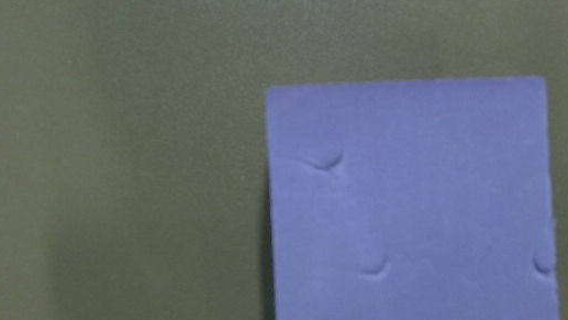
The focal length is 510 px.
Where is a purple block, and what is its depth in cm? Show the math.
Pixel: (415, 247)
Endpoints: (273, 227), (551, 213)
Span in pixels = sqrt((551 - 273)**2 + (227 - 213)**2) = 278 px
True span ~ 6.0 cm
Distance = focal length * true span / span in pixels = 510 * 6.0 / 278 = 11.0 cm
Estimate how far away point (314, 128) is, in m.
0.108
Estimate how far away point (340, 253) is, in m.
0.108
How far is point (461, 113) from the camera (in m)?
0.109
